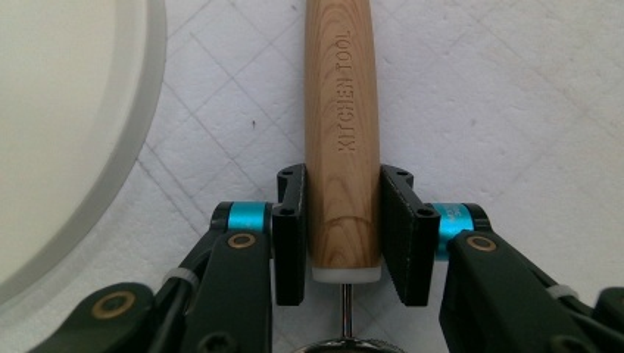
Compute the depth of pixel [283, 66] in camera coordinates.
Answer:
It's about 11.9 centimetres away.
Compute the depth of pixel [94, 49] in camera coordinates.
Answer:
It's about 11.4 centimetres away.
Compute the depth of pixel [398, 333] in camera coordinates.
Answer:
It's about 10.3 centimetres away.
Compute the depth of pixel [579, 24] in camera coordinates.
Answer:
It's about 11.2 centimetres away.
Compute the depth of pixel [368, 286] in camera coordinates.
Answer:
It's about 10.5 centimetres away.
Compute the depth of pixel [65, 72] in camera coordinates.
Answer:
It's about 11.4 centimetres away.
